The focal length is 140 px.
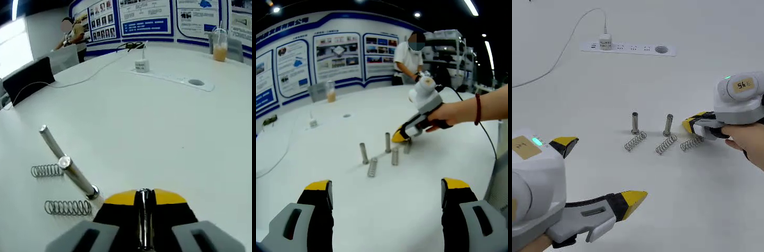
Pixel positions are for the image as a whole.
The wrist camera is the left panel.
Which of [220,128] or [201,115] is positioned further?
[201,115]

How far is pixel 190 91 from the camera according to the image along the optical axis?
261 millimetres

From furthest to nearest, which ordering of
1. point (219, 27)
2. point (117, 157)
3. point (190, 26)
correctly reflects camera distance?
point (190, 26)
point (219, 27)
point (117, 157)

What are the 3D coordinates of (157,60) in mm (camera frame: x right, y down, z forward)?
(124, -276, 508)

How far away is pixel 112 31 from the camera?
249.1 cm

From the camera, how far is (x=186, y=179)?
0.12m

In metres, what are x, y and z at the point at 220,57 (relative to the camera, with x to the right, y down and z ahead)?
(0.439, -0.336, 0.464)

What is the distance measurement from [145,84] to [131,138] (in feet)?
0.60

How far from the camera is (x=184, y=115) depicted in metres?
0.20

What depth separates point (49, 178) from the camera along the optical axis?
0.15 meters

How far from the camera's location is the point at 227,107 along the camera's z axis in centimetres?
20.2

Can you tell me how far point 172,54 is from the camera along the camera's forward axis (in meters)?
0.61

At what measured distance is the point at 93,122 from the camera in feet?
0.73

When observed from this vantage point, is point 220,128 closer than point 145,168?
No

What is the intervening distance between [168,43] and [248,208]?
236.2 cm

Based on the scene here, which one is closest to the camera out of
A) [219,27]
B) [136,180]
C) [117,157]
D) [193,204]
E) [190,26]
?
[193,204]

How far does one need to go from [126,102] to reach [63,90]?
0.828 feet

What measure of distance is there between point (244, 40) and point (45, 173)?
212.5cm

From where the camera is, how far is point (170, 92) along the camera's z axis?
0.27m

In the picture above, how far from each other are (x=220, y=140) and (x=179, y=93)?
0.14m

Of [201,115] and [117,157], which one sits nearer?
[117,157]

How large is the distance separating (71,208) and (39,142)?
150mm

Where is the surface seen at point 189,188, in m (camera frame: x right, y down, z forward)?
(0.061, 0.063, 0.113)
